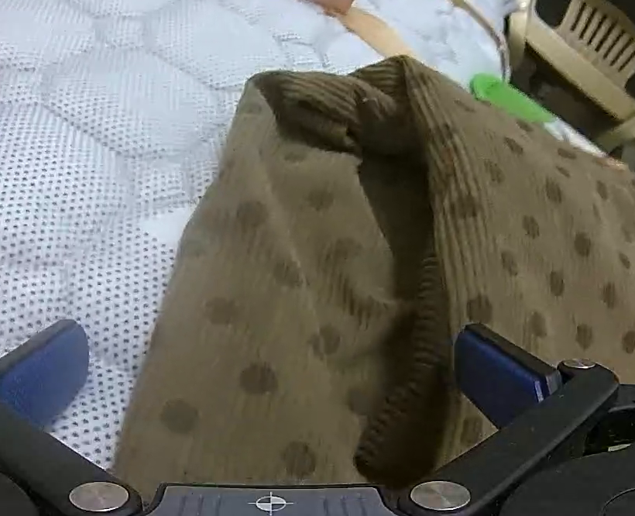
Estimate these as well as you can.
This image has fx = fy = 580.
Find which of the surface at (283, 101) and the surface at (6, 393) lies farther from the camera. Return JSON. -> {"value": "surface at (283, 101)"}
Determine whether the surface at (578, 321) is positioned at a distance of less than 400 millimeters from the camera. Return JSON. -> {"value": true}
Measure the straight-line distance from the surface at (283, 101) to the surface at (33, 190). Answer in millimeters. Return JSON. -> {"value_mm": 102}
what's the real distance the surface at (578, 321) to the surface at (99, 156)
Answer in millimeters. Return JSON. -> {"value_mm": 180}
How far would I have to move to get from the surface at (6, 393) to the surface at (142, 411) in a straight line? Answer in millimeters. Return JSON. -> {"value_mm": 44}
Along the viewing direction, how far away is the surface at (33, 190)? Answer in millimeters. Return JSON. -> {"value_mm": 168}
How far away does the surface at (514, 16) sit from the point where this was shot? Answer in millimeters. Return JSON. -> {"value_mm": 998}
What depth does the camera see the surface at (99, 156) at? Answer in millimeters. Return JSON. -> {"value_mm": 192}
